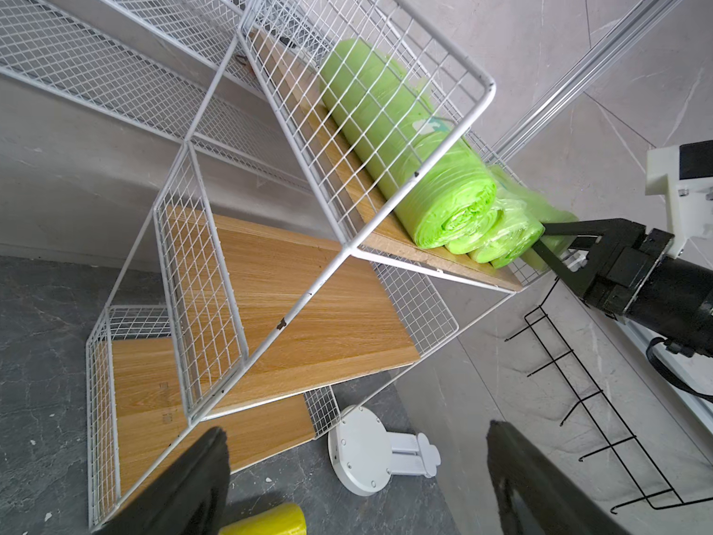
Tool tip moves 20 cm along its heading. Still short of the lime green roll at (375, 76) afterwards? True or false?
false

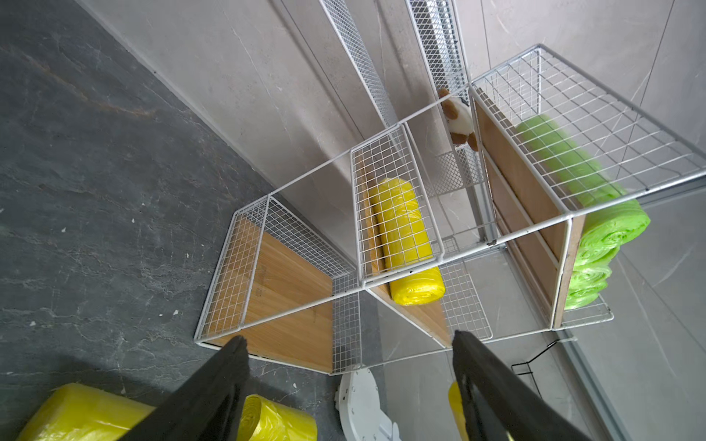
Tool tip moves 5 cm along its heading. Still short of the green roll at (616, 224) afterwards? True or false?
true

